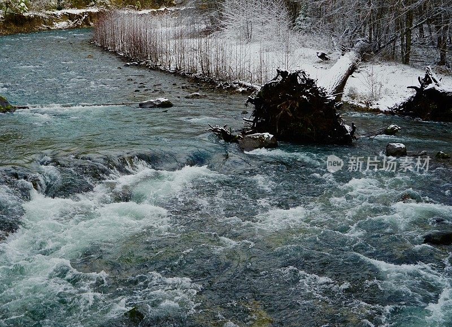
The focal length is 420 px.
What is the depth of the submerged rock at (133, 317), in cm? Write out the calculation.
Endpoints: (129, 310), (139, 324)
Actual size ≈ 18.6 cm
Size in the image = √((139 - 129)² + (324 - 310)²) = 17 px
Distance from the camera = focal length · actual size / size in the image = 420 · 18.6 / 17 = 459.5 cm
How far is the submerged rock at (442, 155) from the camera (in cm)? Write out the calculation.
Endpoints: (435, 155), (450, 156)
Actual size ≈ 33.8 cm
Size in the image = √((450 - 435)² + (156 - 155)²) = 15 px
Distance from the camera = focal length · actual size / size in the image = 420 · 33.8 / 15 = 946.4 cm
